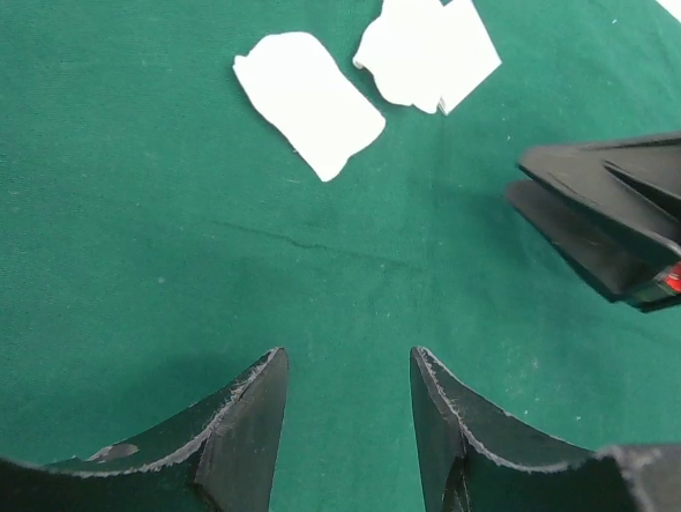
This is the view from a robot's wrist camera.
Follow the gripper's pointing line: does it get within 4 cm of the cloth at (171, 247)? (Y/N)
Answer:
N
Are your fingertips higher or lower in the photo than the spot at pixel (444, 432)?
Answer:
higher
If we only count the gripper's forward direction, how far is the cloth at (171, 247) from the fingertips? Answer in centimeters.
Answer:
about 5.3 cm
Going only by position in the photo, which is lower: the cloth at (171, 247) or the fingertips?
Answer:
the fingertips
